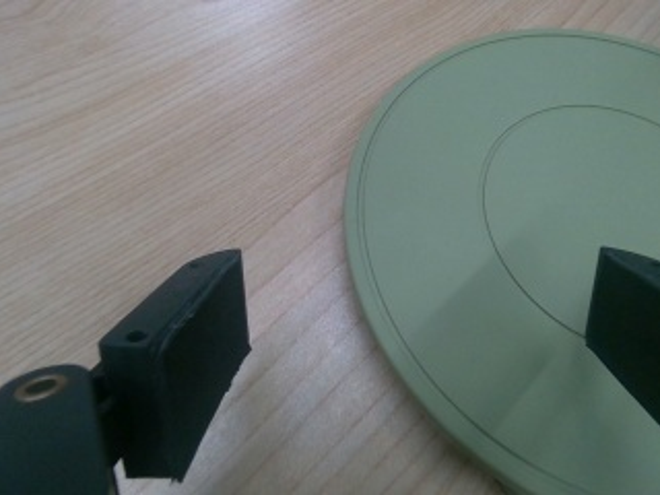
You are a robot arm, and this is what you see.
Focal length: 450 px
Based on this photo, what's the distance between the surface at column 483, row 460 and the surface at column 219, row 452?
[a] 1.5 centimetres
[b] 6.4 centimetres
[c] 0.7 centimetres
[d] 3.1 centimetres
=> b
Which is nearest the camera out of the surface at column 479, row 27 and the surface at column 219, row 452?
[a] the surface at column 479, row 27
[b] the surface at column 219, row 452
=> b
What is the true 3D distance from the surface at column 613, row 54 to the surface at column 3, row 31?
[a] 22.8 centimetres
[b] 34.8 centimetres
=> a
